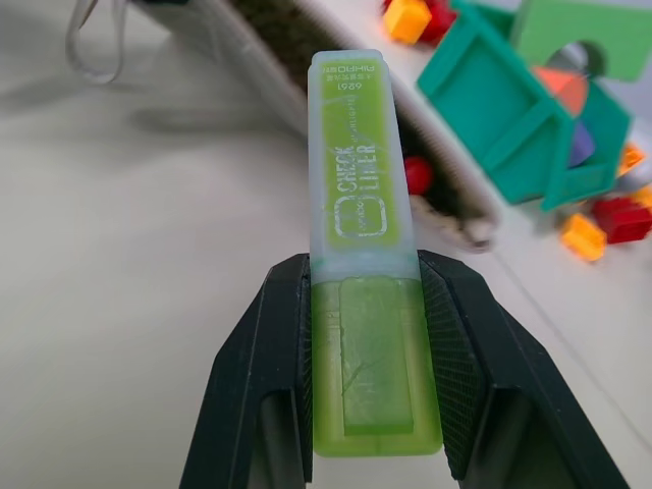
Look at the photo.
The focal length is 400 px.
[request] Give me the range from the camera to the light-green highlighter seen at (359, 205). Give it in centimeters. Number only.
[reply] 9.5
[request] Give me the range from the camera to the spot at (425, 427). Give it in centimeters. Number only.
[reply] 7.2
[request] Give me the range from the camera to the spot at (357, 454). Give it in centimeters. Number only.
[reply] 7.2
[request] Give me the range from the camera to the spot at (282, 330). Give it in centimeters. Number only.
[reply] 6.6
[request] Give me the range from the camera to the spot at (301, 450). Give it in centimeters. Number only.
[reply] 6.3
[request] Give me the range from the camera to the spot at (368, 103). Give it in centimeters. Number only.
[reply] 11.1
